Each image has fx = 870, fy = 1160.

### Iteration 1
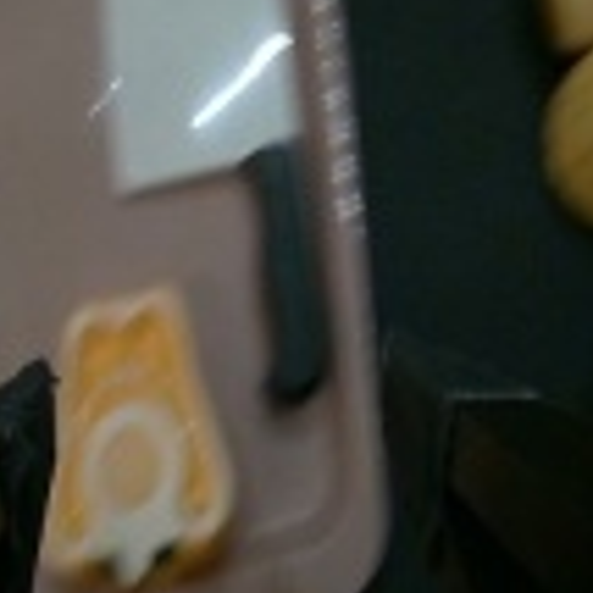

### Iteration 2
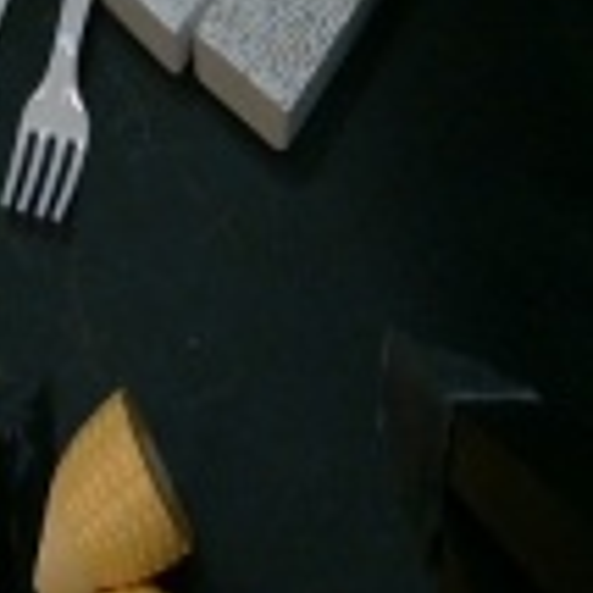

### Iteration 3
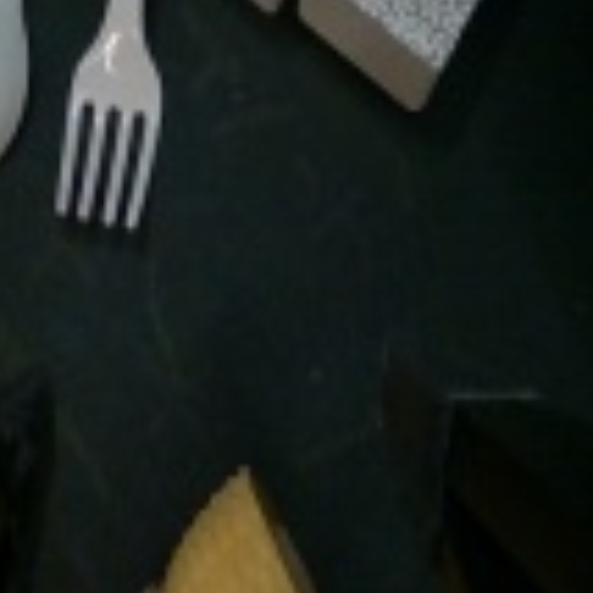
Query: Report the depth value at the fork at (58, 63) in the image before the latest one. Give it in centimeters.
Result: 28.1 cm
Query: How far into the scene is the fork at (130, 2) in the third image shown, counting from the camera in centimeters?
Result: 21.5 cm
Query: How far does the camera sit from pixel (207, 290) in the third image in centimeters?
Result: 20.9 cm
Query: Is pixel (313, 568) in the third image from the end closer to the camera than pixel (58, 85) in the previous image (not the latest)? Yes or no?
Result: Yes
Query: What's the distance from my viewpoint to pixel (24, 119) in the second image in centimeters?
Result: 27.6 cm
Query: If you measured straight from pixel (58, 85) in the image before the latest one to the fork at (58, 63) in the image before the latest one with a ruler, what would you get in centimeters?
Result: 0.6 cm
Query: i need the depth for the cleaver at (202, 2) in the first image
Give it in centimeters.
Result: 27.1 cm
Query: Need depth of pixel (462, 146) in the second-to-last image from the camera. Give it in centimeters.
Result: 28.7 cm
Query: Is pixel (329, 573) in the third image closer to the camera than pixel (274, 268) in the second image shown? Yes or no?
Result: Yes
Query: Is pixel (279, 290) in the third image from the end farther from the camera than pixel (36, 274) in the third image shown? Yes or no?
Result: Yes
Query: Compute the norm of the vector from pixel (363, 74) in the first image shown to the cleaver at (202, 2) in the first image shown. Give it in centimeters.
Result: 5.3 cm
